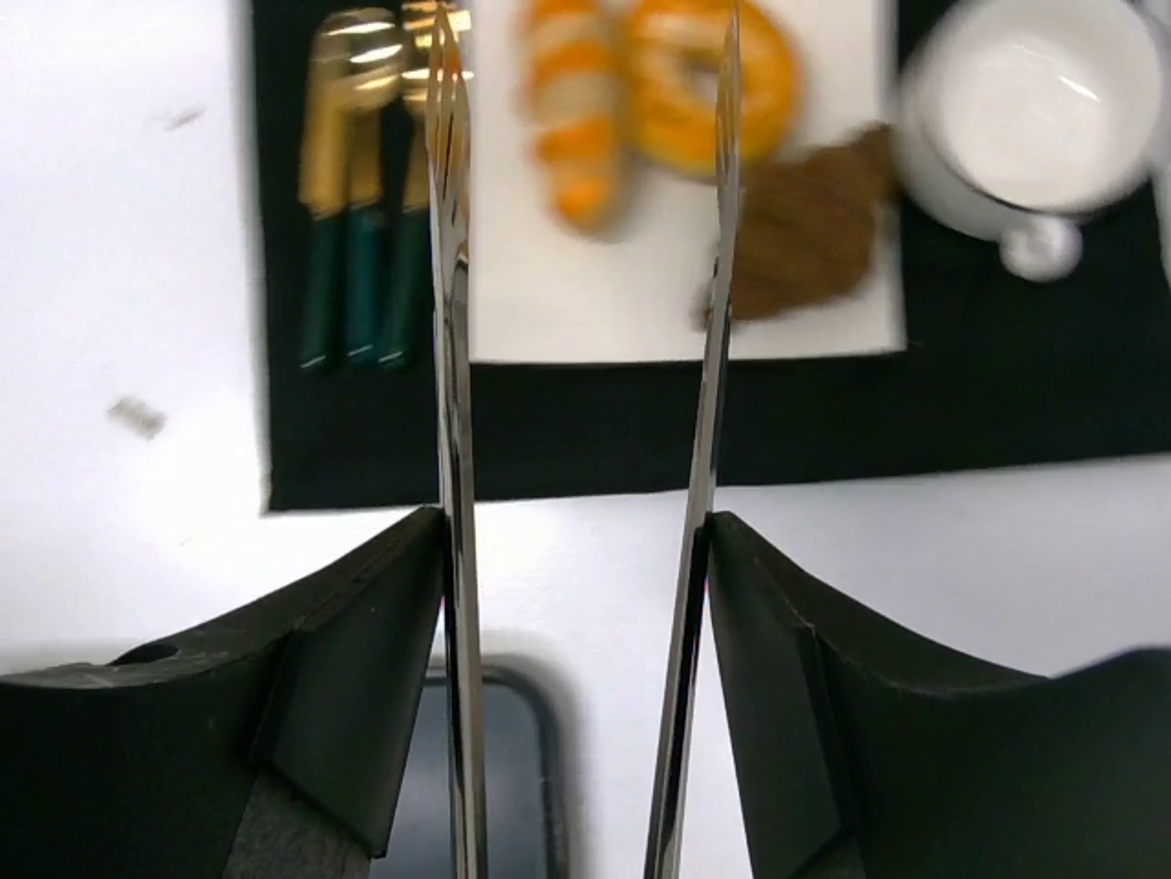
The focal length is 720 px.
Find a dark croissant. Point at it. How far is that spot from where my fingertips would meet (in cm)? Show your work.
Where the fingertips would meet: at (573, 526), depth: about 14.9 cm
Dark croissant: at (805, 227), depth: about 31.9 cm
Ahead = object depth - fingertip depth = 31.9 - 14.9 = 17.0 cm
Right of the fingertips: about 9.7 cm
Down from the fingertips: about -11.1 cm
Distance = sqrt(ahead^2 + right^2 + down^2) = sqrt(17.0^2 + 9.7^2 + (-11.1)^2) = 22.5 cm
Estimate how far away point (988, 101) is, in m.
0.332
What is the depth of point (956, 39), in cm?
32.6
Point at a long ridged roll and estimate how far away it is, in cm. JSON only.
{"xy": [580, 110], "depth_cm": 31.3}
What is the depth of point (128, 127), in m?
0.393
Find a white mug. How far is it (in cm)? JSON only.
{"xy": [1025, 119], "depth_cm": 33.1}
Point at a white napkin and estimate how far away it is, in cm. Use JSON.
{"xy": [551, 295], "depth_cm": 35.9}
